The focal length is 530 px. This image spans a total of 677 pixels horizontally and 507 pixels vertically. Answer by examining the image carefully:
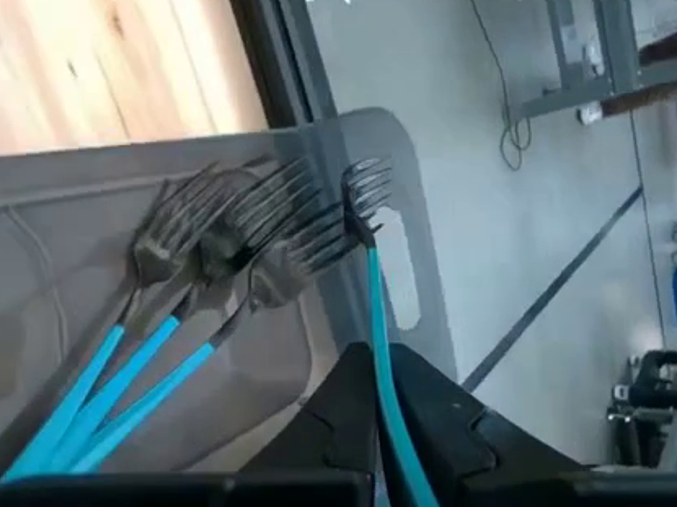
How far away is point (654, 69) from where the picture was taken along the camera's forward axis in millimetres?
2108

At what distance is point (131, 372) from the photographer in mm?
194

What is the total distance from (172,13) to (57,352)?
0.501 feet

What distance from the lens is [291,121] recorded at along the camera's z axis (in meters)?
0.265

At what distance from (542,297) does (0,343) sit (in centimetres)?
266.2

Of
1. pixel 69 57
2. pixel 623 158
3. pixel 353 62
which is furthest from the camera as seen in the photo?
pixel 623 158

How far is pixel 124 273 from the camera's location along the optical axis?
0.210 m

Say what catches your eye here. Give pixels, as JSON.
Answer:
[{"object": "blue-handled fork", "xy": [369, 235]}]

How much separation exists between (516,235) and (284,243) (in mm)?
2333

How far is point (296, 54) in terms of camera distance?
0.267 meters

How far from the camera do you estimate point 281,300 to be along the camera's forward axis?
24.2 centimetres

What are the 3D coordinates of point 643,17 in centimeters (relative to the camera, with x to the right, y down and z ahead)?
(122.6, -95.0, 214.8)

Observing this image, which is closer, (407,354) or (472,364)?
(407,354)

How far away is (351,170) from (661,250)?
5059 millimetres

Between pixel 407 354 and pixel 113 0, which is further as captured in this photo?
pixel 113 0

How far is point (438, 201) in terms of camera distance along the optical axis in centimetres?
195.6

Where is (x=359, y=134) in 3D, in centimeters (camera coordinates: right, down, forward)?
(0.9, -4.8, 21.6)

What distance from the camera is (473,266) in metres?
2.122
